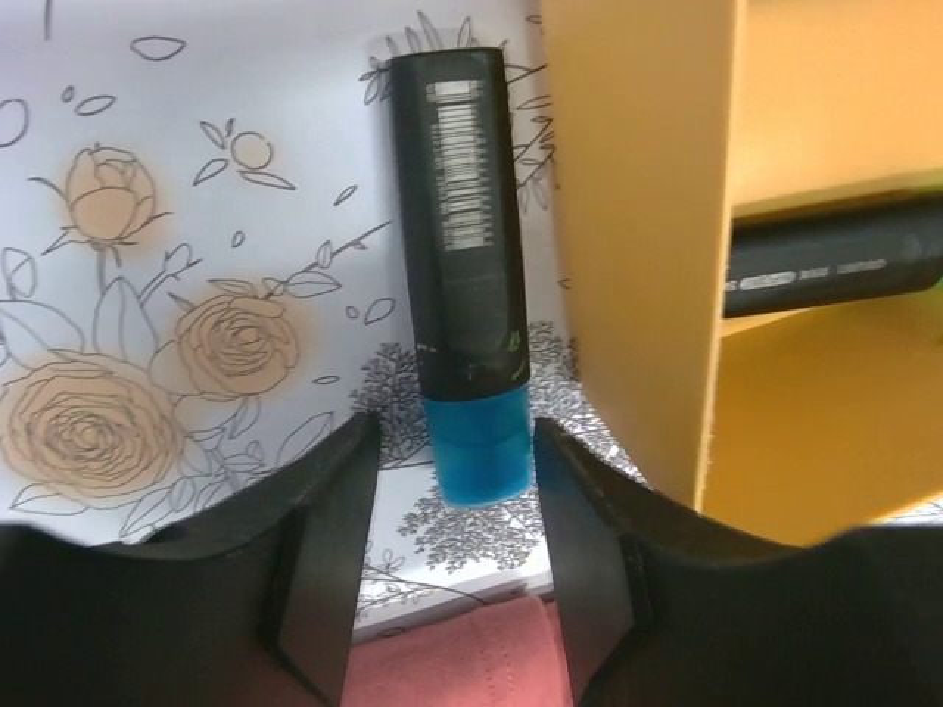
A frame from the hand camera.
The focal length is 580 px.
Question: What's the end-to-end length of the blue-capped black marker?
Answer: 103 mm.

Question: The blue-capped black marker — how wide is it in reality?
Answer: 25 mm.

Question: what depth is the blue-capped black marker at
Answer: 114 mm.

